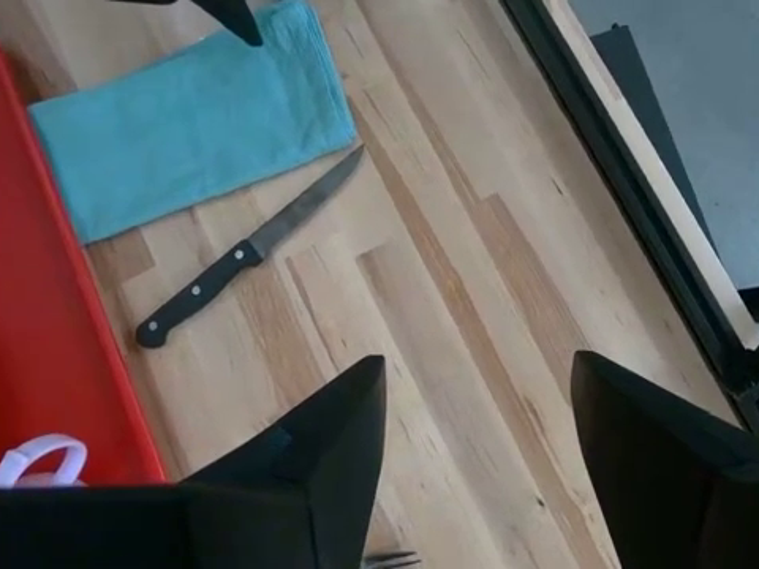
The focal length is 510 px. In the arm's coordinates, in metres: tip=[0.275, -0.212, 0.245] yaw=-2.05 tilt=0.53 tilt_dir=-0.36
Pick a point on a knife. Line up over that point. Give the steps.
Knife: pixel (249, 253)
Going straight down, the gripper lands at: (468, 372)
Offset right in the image: about -0.156 m
Offset up in the image: about 0.083 m
Image right, in the arm's axes = (cos(yaw), sin(yaw)) = (cos(-2.05), sin(-2.05)) = (-0.461, -0.887)
Image up, in the arm's axes = (-sin(yaw), cos(yaw)) = (0.887, -0.461)
Move = offset right * image right + offset up * image up = -0.156 * (-0.461, -0.887) + 0.083 * (0.887, -0.461) = (0.146, 0.100) m
New position = tip + move = (0.275, -0.212) + (0.146, 0.100) = (0.421, -0.112) m
Distance to move = sqrt(0.146^2 + 0.100^2) = 0.177 m
Lined up to begin with (within 0.02 m)? 0.177 >= 0.02, so no
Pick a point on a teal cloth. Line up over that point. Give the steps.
Teal cloth: pixel (231, 111)
Going straight down, the gripper lands at: (468, 372)
Offset right in the image: about -0.176 m
Offset up in the image: about 0.190 m
Image right, in the arm's axes = (cos(yaw), sin(yaw)) = (cos(-2.05), sin(-2.05)) = (-0.461, -0.887)
Image up, in the arm's axes = (-sin(yaw), cos(yaw)) = (0.887, -0.461)
Move = offset right * image right + offset up * image up = -0.176 * (-0.461, -0.887) + 0.190 * (0.887, -0.461) = (0.250, 0.069) m
New position = tip + move = (0.275, -0.212) + (0.250, 0.069) = (0.525, -0.143) m
Distance to move = sqrt(0.250^2 + 0.069^2) = 0.259 m
Lined up to begin with (within 0.02 m)? 0.259 >= 0.02, so no
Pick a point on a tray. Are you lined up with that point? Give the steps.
Tray: pixel (2, 277)
Going straight down, the gripper lands at: (468, 372)
Offset right in the image: about -0.347 m
Offset up in the image: about 0.067 m
Image right, in the arm's axes = (cos(yaw), sin(yaw)) = (cos(-2.05), sin(-2.05)) = (-0.461, -0.887)
Image up, in the arm's axes = (-sin(yaw), cos(yaw)) = (0.887, -0.461)
Move = offset right * image right + offset up * image up = -0.347 * (-0.461, -0.887) + 0.067 * (0.887, -0.461) = (0.219, 0.277) m
New position = tip + move = (0.275, -0.212) + (0.219, 0.277) = (0.494, 0.065) m
Distance to move = sqrt(0.219^2 + 0.277^2) = 0.353 m
Lined up (within 0.02 m)? 0.353 >= 0.02, so no
